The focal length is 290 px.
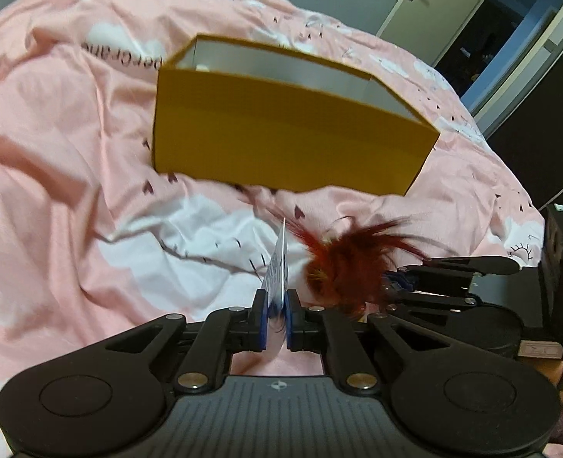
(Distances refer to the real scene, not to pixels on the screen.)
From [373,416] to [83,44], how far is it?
1.500 ft

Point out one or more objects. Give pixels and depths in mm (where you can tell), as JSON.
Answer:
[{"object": "white cream tube", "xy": [279, 268]}, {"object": "yellow box", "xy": [289, 140], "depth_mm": 258}]

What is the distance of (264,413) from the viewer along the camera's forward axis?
0.049m

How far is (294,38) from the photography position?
49.2 centimetres

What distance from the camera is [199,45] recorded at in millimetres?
341

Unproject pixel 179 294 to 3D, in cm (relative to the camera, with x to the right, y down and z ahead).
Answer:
(-8.3, 5.4, 22.0)

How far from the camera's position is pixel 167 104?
0.218 metres

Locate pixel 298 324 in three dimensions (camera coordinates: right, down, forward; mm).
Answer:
(6, 34, 99)

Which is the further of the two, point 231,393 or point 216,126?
point 216,126

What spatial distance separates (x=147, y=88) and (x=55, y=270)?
0.257 metres

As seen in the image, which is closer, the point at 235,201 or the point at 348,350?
the point at 348,350

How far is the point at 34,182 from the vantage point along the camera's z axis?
151 mm

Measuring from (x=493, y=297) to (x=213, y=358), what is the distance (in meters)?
0.176

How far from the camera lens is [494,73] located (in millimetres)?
1911

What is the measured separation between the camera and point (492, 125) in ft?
4.882

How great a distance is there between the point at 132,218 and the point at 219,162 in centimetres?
10.0

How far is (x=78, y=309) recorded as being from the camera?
16.4cm

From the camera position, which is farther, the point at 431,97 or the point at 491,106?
the point at 491,106
